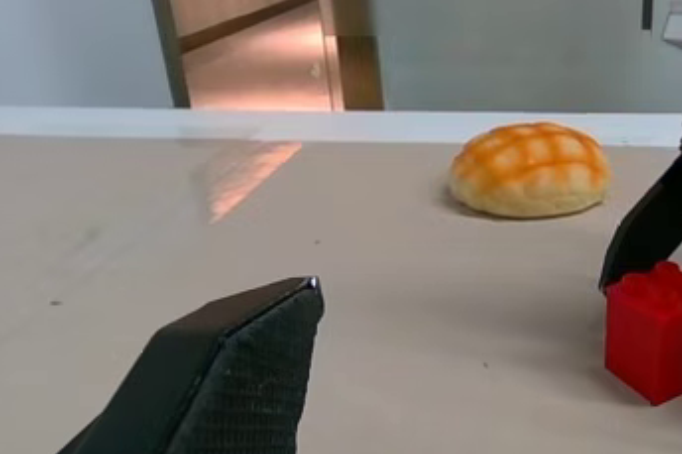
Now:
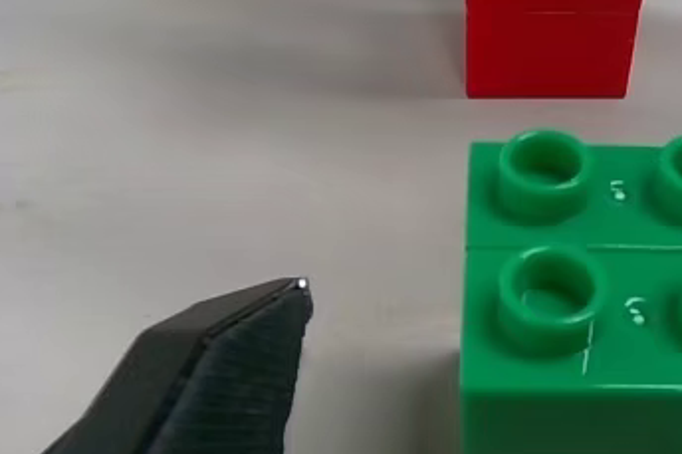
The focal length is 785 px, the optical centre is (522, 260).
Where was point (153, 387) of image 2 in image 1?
on the gripper
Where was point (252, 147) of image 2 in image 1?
out of view
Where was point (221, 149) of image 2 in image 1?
out of view
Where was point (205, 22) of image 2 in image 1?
out of view
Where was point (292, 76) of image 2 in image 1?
out of view
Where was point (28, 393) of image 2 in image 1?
out of view
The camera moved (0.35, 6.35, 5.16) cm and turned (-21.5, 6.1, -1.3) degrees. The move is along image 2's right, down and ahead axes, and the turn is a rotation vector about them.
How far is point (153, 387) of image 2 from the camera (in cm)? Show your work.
Match in image 1: it moves with the camera, so can't triangulate
Depth ≈ 6.7 cm
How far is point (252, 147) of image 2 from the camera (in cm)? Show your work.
Match in image 1: out of view, so can't triangulate
Depth ≈ 13.5 cm
